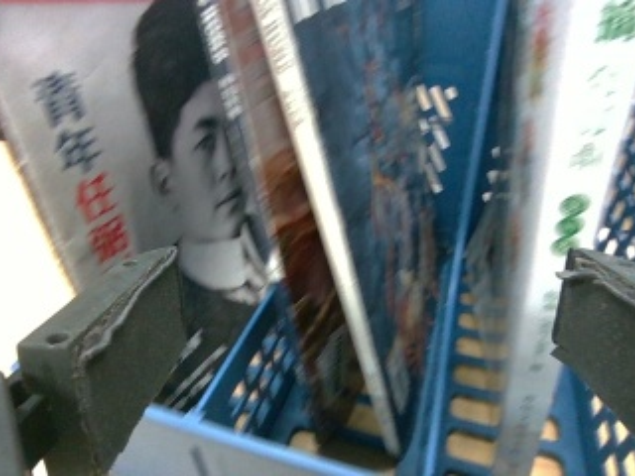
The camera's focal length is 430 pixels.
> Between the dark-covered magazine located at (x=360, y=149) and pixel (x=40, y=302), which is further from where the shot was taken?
pixel (x=40, y=302)
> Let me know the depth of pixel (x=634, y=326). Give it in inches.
around 2.7 inches
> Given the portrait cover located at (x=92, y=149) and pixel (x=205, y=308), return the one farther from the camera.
pixel (x=205, y=308)
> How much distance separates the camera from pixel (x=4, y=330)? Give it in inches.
around 12.5 inches
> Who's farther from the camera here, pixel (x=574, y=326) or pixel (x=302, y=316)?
pixel (x=302, y=316)
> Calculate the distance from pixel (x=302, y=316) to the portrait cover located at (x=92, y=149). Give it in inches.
around 4.3 inches
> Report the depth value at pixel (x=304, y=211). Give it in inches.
around 6.6 inches
